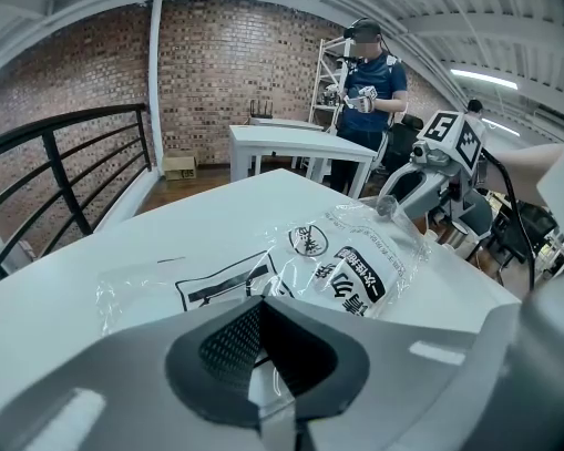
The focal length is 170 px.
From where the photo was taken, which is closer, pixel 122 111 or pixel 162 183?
pixel 122 111

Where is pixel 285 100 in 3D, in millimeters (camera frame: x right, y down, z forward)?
(82, -1777, 2038)

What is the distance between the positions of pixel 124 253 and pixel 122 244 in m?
0.018

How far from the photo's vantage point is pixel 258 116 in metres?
1.961

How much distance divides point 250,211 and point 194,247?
0.100 m

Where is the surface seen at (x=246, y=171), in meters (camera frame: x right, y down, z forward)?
(-0.166, -0.258, 0.756)

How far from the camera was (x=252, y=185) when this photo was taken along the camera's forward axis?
308 millimetres

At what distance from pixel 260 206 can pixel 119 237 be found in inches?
7.99

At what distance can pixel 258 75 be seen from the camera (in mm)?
1719

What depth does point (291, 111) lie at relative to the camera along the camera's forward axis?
7.114 feet

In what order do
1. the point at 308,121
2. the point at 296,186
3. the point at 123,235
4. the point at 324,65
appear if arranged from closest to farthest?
1. the point at 123,235
2. the point at 296,186
3. the point at 324,65
4. the point at 308,121

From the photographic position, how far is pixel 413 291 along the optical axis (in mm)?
156

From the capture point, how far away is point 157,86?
1344 millimetres

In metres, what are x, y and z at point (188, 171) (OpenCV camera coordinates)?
(-1.182, -0.693, 1.879)

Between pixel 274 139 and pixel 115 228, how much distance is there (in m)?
0.736

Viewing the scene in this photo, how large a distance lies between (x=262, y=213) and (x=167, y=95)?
7.987ft

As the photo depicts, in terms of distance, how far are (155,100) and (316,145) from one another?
2037 mm

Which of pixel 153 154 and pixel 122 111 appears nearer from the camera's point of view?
pixel 122 111

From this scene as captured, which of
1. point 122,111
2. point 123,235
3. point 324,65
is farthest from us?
point 324,65

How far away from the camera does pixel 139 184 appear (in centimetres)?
150.4

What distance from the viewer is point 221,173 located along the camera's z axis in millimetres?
2153

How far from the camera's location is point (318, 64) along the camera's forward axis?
1.797 metres
